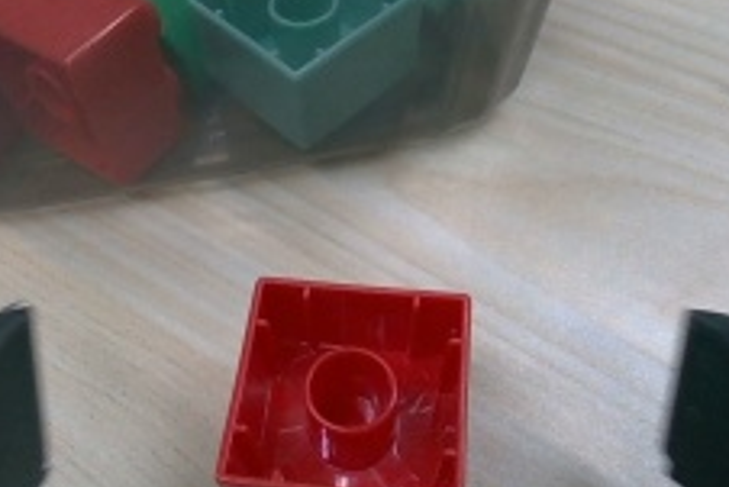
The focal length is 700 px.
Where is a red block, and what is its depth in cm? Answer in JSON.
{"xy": [343, 456], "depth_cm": 9.8}
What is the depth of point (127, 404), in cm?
12.3
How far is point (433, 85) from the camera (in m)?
0.134
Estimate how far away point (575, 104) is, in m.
0.150
